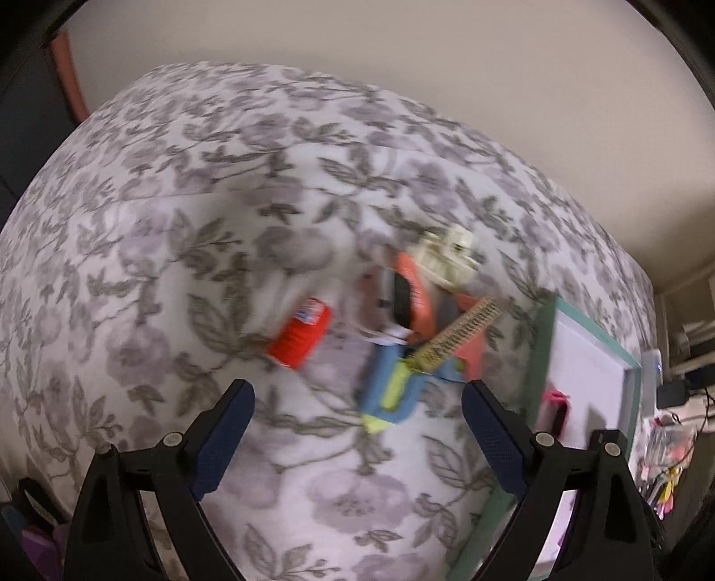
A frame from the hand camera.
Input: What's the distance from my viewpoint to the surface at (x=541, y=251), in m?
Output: 0.27 m
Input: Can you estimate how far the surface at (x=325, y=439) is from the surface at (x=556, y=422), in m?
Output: 0.22 m
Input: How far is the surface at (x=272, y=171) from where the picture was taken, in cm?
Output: 25 cm
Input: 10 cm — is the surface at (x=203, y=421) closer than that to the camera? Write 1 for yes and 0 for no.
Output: 1
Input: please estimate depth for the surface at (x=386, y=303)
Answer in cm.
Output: 17 cm
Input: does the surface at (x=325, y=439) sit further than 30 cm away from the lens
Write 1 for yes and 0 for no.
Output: 0
